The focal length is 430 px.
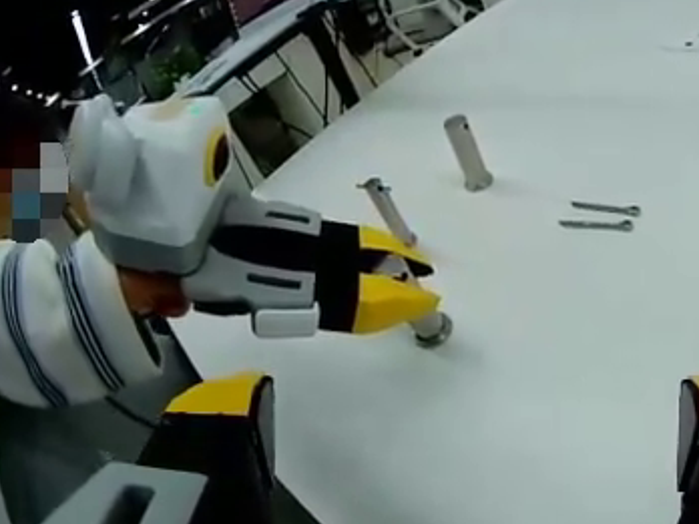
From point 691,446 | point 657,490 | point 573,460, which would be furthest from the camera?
point 573,460

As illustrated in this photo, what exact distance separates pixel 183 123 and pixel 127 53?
230.21 inches

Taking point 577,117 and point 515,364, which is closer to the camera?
point 515,364

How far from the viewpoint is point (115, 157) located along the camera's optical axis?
0.488 ft

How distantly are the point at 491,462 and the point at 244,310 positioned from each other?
140 millimetres

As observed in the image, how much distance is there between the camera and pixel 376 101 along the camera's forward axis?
633mm

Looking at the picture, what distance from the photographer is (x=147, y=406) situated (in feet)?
1.089

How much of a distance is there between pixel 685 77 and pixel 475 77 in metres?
0.291

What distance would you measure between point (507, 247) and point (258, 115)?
233.1cm

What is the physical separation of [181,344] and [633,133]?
47.2cm

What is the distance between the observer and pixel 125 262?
184 mm

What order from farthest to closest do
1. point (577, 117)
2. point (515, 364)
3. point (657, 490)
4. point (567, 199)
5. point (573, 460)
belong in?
point (577, 117), point (567, 199), point (515, 364), point (573, 460), point (657, 490)

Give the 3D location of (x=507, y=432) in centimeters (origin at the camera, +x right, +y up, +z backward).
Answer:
(7.5, -9.0, -19.6)

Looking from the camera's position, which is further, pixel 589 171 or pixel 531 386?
pixel 589 171

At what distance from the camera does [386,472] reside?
21.5cm

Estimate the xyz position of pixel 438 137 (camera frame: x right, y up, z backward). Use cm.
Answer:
(9.6, 13.7, -44.6)

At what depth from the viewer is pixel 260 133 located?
2466mm

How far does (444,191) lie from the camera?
1.210 ft

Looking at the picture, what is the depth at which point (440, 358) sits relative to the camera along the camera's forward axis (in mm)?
251

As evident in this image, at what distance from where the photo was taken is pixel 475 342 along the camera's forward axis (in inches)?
9.67

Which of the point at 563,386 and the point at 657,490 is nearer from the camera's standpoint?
the point at 657,490

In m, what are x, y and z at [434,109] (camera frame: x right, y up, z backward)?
(0.104, 0.192, -0.505)

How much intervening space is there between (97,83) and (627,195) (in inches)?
221.38
